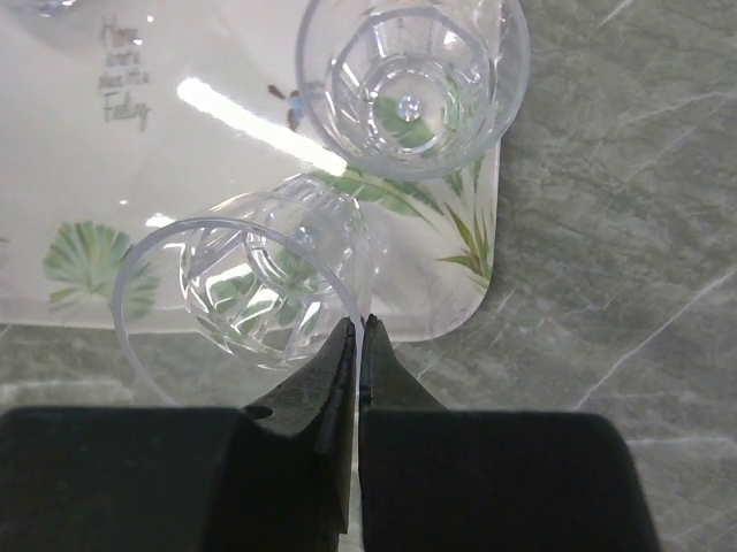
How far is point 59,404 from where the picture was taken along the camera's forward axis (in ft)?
0.994

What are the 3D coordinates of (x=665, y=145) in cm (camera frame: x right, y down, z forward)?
(15.6, -7.0, 24.3)

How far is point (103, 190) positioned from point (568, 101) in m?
0.273

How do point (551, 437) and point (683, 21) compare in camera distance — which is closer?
point (551, 437)

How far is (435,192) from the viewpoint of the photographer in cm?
25.3

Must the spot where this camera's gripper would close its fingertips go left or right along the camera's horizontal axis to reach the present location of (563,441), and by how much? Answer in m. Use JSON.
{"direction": "right", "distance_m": 0.019}

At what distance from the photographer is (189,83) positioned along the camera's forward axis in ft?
0.837

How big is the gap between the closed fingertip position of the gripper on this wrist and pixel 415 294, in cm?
11.7

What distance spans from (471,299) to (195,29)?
0.707 ft

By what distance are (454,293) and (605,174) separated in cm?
10.6

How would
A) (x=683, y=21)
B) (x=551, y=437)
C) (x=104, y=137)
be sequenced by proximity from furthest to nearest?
(x=104, y=137)
(x=683, y=21)
(x=551, y=437)

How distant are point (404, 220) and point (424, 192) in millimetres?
19

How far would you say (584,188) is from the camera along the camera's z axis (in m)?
0.250

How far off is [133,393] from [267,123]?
7.73 inches

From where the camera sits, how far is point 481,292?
0.246 m

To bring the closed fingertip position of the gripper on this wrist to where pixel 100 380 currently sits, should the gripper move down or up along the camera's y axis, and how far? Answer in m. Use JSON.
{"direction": "down", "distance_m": 0.052}

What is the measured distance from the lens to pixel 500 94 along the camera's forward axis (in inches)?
9.36

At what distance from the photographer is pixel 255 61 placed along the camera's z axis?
0.250 meters

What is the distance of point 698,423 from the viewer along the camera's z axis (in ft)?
0.863

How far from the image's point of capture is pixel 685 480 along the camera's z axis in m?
0.269

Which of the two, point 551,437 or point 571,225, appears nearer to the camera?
point 551,437

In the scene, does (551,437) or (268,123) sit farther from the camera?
(268,123)

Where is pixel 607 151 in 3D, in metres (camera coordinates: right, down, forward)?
(0.126, -0.067, 0.246)

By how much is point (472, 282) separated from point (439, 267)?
0.021 m

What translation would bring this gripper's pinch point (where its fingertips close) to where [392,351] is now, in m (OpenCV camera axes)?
(0.009, 0.001, -0.037)

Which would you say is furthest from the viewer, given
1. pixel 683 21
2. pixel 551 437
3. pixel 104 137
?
pixel 104 137

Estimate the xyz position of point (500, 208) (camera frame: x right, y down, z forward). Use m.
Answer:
(0.070, -0.037, 0.257)
